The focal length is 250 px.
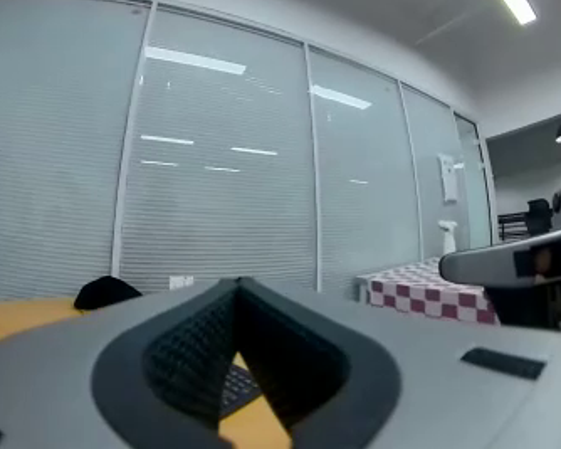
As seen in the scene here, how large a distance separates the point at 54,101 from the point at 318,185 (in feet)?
5.430

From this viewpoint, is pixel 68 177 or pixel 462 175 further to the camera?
pixel 462 175

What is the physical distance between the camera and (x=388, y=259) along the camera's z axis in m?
2.087

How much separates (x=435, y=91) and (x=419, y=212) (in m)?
1.694

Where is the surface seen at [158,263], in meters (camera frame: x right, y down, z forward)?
(-0.591, 0.212, 1.185)

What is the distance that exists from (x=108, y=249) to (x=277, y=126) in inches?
47.78

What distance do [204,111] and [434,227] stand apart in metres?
2.428

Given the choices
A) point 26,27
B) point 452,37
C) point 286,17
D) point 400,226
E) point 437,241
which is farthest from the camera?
point 452,37

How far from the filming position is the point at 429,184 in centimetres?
248.7

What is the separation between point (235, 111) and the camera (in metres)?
1.391

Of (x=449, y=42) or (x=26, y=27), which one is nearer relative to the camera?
(x=26, y=27)

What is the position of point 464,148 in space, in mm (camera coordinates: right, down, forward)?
(2595, -903, 3138)

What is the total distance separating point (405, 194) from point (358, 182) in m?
0.629

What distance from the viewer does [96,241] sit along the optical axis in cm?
102.8

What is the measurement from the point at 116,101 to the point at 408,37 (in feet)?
11.383

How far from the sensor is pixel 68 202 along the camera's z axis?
0.948m

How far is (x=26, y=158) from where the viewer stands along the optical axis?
82.0 centimetres

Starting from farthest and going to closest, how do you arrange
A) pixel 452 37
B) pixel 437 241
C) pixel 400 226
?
pixel 452 37 > pixel 437 241 > pixel 400 226

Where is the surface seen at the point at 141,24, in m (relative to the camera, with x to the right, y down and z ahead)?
(-0.811, -1.176, 1.055)

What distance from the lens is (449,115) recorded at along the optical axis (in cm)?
295.5

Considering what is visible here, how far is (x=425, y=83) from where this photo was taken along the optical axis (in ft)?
8.650

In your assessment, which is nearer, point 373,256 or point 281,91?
point 281,91

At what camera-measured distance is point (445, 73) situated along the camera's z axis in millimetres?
3039
